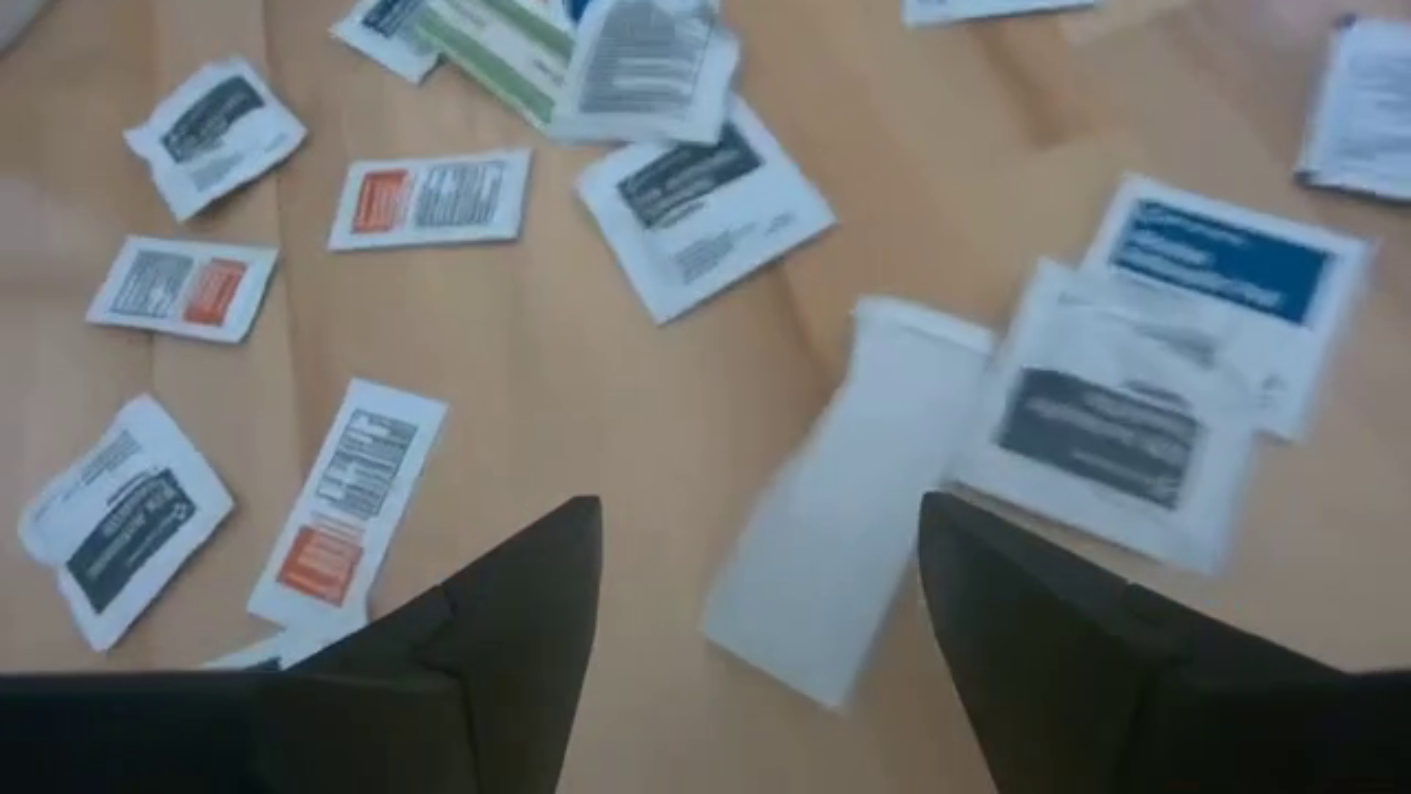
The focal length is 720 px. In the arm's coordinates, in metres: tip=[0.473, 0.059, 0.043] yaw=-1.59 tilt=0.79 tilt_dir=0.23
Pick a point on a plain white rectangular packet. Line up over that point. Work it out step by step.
Plain white rectangular packet: pixel (845, 506)
Going straight down, the gripper lands at: (801, 571)
Error right in the image ≈ 0.011 m
Error up in the image ≈ 0.013 m
Image right, in the arm's axes = (cos(yaw), sin(yaw)) = (cos(-1.59), sin(-1.59)) = (-0.019, -1.000)
Image up, in the arm's axes = (-sin(yaw), cos(yaw)) = (1.000, -0.019)
Move = error right × image right + error up × image up = 0.011 × (-0.019, -1.000) + 0.013 × (1.000, -0.019) = (0.013, -0.011) m
Goal = tip + move = (0.473, 0.059) + (0.013, -0.011) = (0.486, 0.048) m
Distance to move = √(0.013² + (-0.011)²) = 0.017 m
Lined up to begin with (within 0.02 m)? 0.017 < 0.02, so yes
